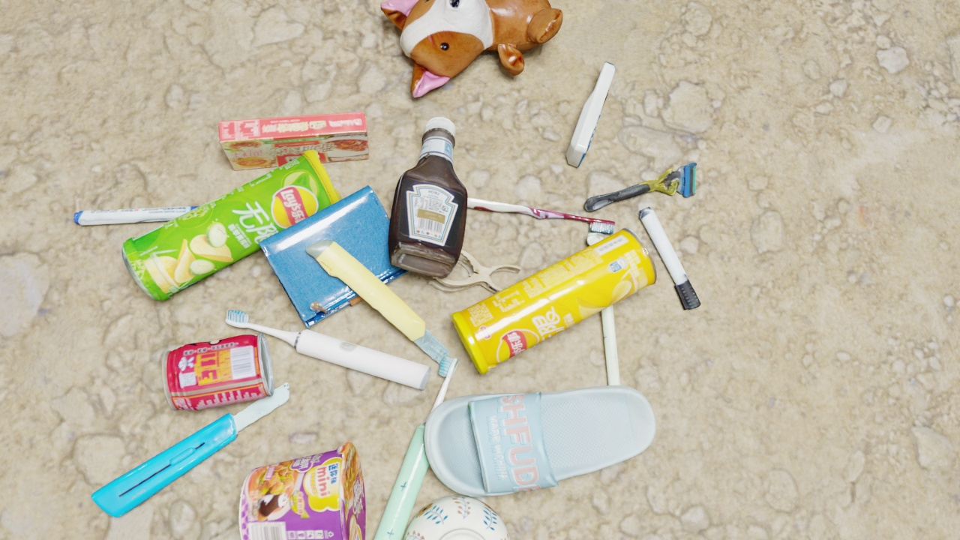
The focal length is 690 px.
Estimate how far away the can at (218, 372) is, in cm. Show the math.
Edge pixels: (163, 382), (271, 364)
True size across the view ≈ 10.9 cm
Size in pixels = √((271 − 163)² + (382 − 364)²) = 109 px
Distance = focal length × true size ÷ size in pixels = 690 × 10.9 ÷ 109 = 69.0 cm
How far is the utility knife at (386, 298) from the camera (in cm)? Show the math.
Edge pixels: (313, 243), (455, 361)
True size across the view ≈ 19.3 cm
Size in pixels = √((455 − 313)² + (361 − 243)²) = 185 px
Distance = focal length × true size ÷ size in pixels = 690 × 19.3 ÷ 185 = 72.0 cm
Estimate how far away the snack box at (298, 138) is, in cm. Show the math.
Edge pixels: (222, 146), (368, 136)
True size across the view ≈ 16.0 cm
Size in pixels = √((368 − 222)² + (146 − 136)²) = 146 px
Distance = focal length × true size ÷ size in pixels = 690 × 16.0 ÷ 146 = 75.6 cm
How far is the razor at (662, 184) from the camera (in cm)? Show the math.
Edge pixels: (585, 211), (696, 177)
True size across the view ≈ 13.8 cm
Size in pixels = √((696 − 585)² + (211 − 177)²) = 116 px
Distance = focal length × true size ÷ size in pixels = 690 × 13.8 ÷ 116 = 82.1 cm
